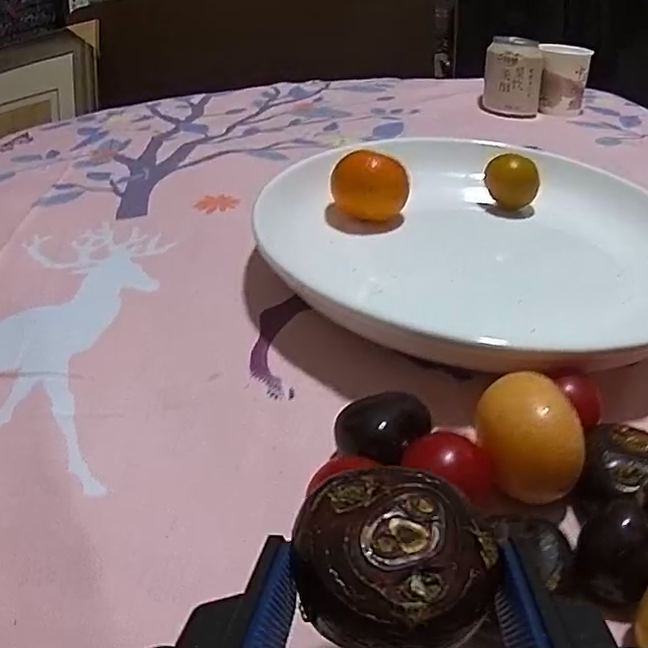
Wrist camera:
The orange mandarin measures five centimetres across.
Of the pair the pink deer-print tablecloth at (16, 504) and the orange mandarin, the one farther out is the orange mandarin.
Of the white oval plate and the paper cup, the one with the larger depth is the paper cup.
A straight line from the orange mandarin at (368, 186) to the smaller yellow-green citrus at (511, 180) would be ten centimetres long.
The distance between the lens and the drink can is fifty-eight centimetres.
